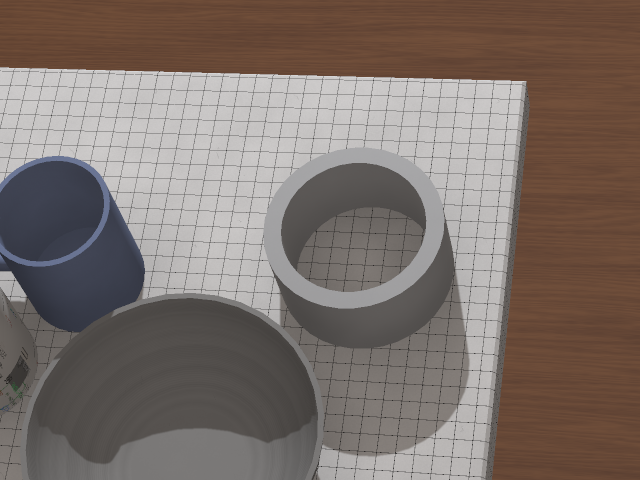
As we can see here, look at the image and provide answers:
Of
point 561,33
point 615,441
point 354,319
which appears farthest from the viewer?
point 561,33

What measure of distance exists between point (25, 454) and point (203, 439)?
9.4 centimetres

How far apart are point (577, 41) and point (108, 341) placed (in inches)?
47.03

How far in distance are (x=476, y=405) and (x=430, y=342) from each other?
1.73 inches

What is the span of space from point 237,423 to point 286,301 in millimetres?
69

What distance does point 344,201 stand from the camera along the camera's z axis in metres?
1.116

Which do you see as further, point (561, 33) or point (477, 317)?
point (561, 33)

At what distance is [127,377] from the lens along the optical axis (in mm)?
1081

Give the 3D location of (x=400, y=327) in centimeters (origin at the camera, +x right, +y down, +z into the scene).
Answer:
(4.2, 4.5, 107.1)

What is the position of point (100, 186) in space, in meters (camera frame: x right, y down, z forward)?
(-0.114, -0.028, 1.071)

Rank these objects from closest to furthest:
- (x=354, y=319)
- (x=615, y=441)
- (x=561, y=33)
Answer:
(x=354, y=319)
(x=615, y=441)
(x=561, y=33)

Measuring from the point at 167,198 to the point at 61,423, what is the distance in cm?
15.3

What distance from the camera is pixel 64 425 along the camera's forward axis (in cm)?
106.5

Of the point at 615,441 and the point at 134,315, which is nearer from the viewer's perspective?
the point at 134,315

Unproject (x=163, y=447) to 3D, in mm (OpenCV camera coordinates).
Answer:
(-81, 108, 1071)

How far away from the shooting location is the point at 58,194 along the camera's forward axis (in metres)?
1.109

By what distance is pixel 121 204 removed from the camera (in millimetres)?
1151

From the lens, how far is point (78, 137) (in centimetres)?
117.7

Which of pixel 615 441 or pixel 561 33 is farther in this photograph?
pixel 561 33

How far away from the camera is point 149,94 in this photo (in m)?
1.183

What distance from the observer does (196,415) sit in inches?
42.40

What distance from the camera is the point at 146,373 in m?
1.083

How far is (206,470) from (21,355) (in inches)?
4.56
